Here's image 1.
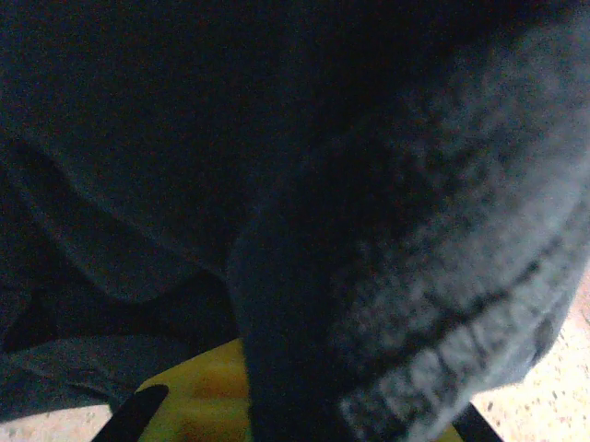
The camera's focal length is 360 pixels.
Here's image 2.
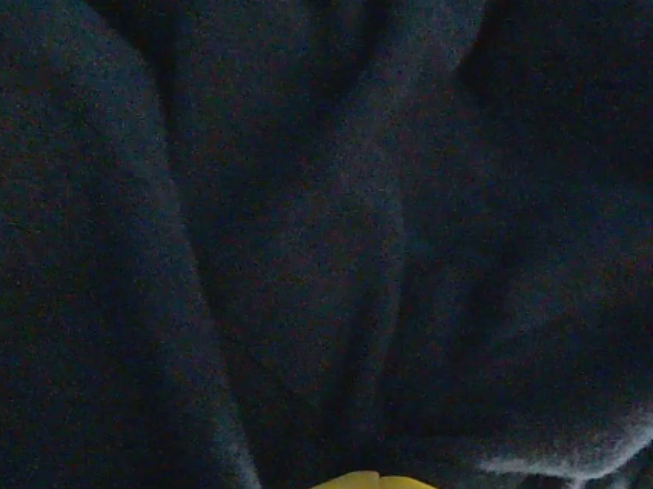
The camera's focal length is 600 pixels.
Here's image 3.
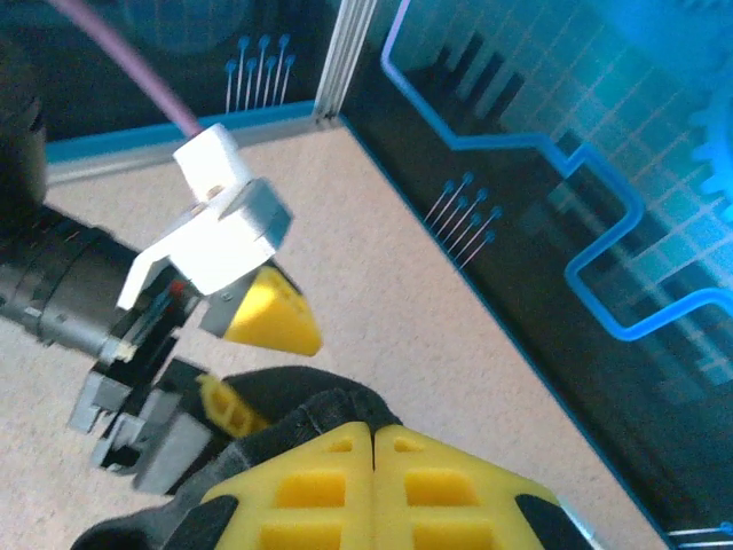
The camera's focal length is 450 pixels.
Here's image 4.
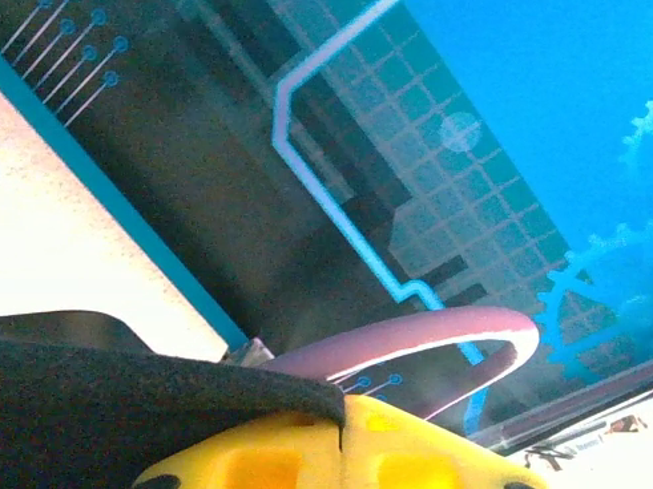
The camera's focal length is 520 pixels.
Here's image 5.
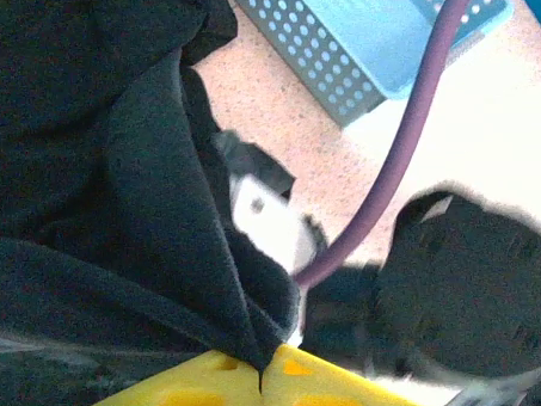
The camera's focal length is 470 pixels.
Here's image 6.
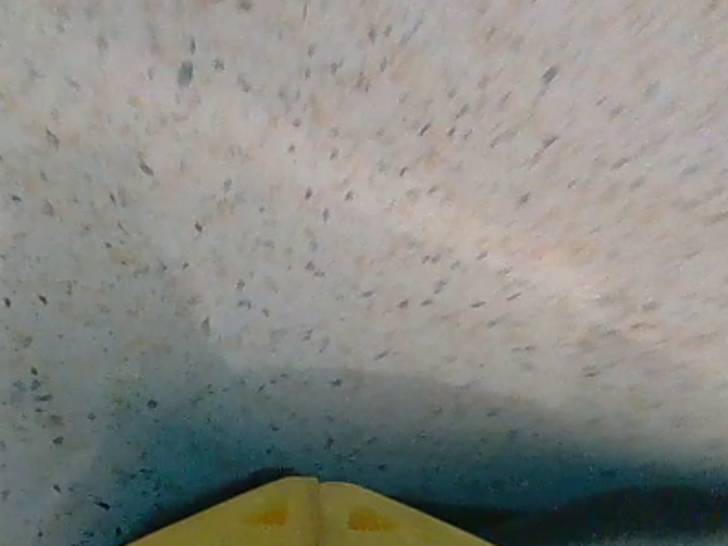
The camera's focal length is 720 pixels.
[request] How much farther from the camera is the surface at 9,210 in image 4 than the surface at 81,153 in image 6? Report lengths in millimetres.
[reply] 365
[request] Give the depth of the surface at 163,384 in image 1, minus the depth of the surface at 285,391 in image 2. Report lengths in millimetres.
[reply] -44
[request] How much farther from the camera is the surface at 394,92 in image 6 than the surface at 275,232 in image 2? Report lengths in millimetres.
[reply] 67
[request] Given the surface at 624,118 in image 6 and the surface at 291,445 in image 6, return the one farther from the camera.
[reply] surface at 624,118 in image 6
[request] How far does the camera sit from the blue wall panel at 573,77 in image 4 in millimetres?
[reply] 503
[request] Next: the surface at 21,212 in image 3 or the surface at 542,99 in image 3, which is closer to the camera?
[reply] surface at 21,212 in image 3
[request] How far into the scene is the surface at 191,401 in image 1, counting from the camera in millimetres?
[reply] 60
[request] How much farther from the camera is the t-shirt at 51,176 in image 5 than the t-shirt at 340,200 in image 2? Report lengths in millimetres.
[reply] 225
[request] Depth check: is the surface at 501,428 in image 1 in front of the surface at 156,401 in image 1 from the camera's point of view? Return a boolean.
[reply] false
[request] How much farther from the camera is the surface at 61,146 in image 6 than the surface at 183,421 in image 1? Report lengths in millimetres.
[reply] 90
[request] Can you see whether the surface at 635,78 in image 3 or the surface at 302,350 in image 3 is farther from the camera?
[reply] surface at 635,78 in image 3
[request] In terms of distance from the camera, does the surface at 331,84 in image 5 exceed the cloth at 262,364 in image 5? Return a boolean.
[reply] true
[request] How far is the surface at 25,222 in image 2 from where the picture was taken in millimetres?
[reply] 91
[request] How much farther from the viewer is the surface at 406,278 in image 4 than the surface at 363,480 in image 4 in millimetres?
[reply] 571
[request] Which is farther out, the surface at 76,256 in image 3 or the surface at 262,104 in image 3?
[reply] surface at 262,104 in image 3
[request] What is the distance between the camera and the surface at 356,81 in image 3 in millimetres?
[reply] 845
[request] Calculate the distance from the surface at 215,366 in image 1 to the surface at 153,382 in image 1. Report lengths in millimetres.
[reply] 12
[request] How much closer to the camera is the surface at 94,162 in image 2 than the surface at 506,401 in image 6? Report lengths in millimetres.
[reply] 103
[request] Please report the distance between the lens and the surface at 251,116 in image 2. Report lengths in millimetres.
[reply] 111
